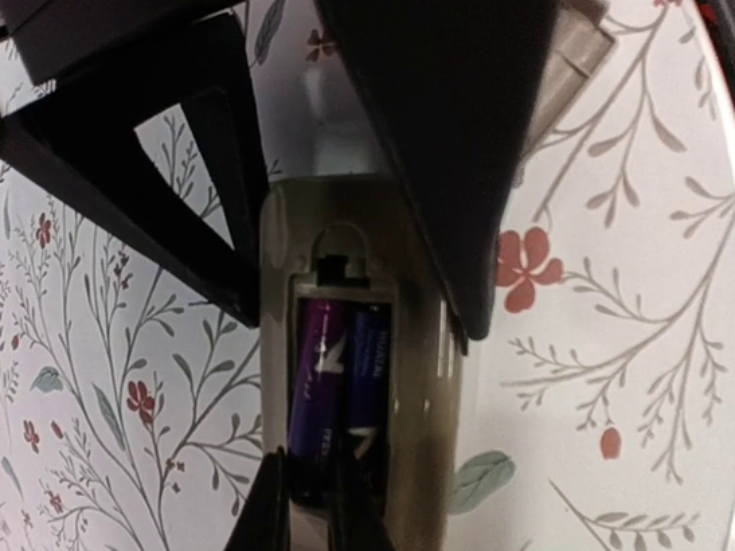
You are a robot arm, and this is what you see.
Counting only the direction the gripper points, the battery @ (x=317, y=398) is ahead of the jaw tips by 6 mm.
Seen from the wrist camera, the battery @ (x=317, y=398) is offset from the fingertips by 2 mm to the right.
